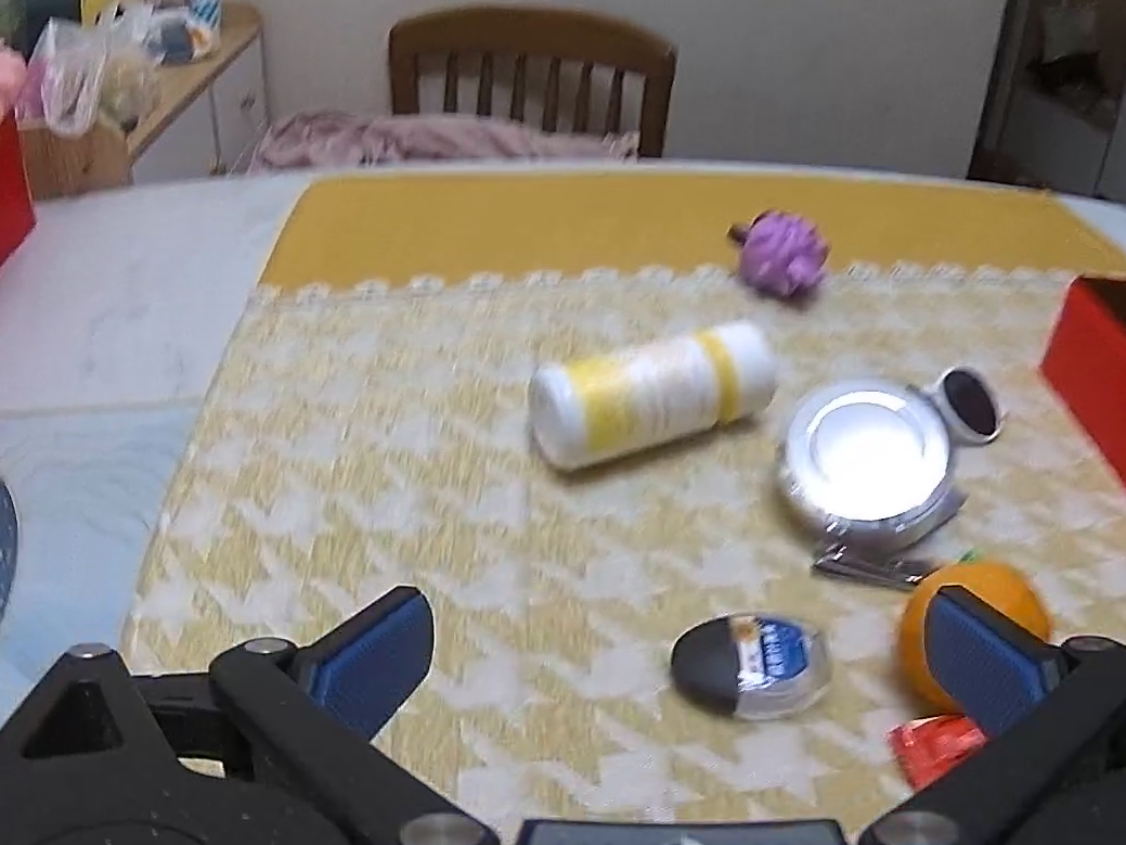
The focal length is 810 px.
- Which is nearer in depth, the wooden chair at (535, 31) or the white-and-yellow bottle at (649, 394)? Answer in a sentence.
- In the comparison between the wooden chair at (535, 31) and the white-and-yellow bottle at (649, 394), the closer to the camera is the white-and-yellow bottle.
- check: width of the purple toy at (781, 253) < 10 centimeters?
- Yes
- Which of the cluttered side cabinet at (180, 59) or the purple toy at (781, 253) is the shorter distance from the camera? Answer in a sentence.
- Of the cluttered side cabinet at (180, 59) and the purple toy at (781, 253), the one in front from the camera's view is the purple toy.
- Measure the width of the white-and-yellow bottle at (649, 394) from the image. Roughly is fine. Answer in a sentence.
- The width across the white-and-yellow bottle at (649, 394) works out to 4 centimeters.
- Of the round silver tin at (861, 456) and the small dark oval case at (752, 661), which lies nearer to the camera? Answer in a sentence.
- In the comparison between the round silver tin at (861, 456) and the small dark oval case at (752, 661), the closer to the camera is the small dark oval case.
